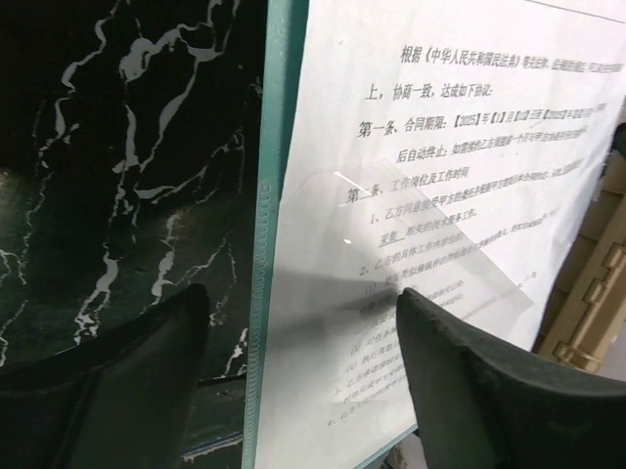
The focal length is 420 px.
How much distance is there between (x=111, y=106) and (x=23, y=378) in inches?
5.93

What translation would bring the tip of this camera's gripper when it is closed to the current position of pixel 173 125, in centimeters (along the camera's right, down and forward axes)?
(-6.5, -7.4, 6.1)

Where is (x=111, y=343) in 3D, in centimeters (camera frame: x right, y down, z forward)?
(-4.3, 2.3, 8.8)

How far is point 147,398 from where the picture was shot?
89 mm

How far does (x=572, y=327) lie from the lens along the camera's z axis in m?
0.535

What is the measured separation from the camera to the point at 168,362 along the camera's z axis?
0.102 metres

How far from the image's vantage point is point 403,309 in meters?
0.132

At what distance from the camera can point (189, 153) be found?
0.733ft

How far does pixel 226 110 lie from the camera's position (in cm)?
22.9

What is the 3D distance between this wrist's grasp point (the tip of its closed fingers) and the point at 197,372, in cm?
4.4

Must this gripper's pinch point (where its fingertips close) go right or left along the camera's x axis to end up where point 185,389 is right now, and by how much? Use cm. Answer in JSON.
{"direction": "left", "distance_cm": 3.1}

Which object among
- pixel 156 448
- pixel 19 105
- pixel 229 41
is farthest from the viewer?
pixel 229 41

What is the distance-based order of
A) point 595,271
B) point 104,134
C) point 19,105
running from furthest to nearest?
1. point 595,271
2. point 104,134
3. point 19,105

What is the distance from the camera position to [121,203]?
207 mm

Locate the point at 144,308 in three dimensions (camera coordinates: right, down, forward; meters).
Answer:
(-0.098, 0.043, 0.244)

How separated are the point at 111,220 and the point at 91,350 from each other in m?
0.136

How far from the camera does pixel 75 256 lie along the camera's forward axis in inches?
7.89

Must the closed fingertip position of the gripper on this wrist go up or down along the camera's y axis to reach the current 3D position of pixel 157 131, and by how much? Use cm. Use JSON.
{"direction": "up", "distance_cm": 6.9}

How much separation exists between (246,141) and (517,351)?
19.8 cm

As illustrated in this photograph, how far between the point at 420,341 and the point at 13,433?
0.090m

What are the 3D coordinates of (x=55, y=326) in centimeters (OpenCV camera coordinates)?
(-12.9, 4.6, 20.8)

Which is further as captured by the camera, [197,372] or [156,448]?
[197,372]

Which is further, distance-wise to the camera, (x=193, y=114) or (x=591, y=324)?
(x=591, y=324)

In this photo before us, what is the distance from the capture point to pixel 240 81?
228mm

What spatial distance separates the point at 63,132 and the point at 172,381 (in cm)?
12.6

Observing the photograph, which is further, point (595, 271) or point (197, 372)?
point (595, 271)
